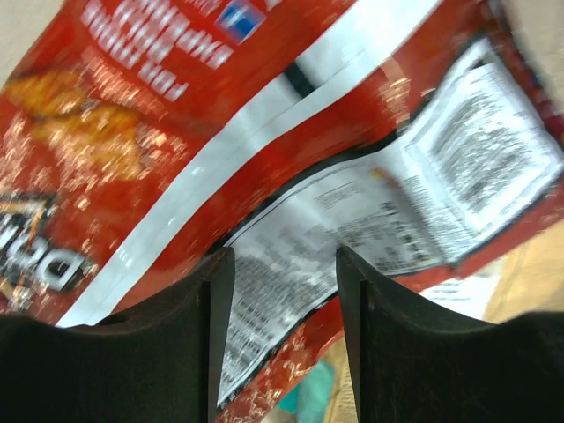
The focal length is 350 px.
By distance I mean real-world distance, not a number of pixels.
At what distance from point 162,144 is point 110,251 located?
2.04 inches

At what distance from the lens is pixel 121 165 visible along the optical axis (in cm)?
12.0

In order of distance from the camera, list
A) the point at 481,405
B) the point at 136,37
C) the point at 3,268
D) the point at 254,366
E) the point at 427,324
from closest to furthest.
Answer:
the point at 481,405, the point at 427,324, the point at 136,37, the point at 3,268, the point at 254,366

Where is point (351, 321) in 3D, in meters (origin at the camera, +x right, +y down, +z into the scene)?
(0.021, 0.035, 0.115)

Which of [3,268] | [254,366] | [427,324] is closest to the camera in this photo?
[427,324]

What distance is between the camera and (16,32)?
0.113m

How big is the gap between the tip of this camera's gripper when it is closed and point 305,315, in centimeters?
3.0

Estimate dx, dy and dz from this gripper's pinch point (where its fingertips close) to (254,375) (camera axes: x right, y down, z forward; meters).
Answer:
(-0.014, 0.058, 0.010)

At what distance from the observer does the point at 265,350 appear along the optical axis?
158mm

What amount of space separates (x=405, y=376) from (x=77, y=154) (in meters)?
0.119

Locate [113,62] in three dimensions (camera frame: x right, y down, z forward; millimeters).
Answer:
(-53, -46, 103)

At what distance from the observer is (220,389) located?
0.522 ft

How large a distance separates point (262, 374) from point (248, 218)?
77mm

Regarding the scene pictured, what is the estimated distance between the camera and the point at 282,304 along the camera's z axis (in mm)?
150

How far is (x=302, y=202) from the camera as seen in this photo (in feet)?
0.431

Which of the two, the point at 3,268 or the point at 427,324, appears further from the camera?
the point at 3,268

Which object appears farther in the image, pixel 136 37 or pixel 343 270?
pixel 343 270

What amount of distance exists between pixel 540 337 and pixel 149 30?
0.112m

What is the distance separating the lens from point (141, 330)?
6.1 centimetres

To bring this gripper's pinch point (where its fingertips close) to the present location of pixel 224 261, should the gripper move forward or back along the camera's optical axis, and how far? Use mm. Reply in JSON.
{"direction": "back", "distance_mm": 25}

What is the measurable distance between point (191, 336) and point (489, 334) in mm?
64

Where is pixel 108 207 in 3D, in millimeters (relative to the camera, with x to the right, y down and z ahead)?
(-66, -3, 127)

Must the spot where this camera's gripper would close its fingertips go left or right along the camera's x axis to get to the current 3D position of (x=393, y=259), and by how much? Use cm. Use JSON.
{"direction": "right", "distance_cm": 4.3}

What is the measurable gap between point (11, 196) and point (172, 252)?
5.8 cm

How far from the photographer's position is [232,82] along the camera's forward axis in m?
0.106

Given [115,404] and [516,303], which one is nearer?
[115,404]

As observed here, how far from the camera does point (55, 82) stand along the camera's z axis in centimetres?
10.8
